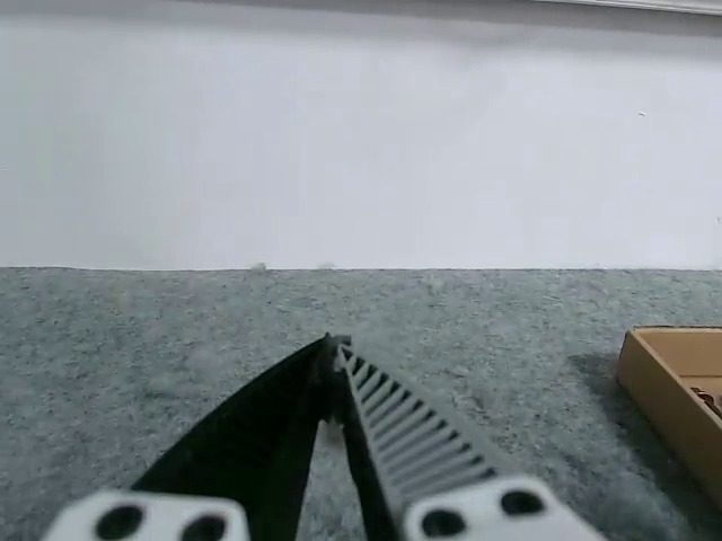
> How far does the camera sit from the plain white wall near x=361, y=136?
42.9 centimetres.
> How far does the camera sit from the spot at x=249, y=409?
10.6 centimetres.
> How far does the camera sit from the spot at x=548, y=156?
45.6 centimetres.
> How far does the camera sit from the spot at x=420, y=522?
7.5 centimetres.
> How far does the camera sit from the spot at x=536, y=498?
7.8 centimetres.
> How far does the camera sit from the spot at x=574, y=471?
27.8 centimetres.
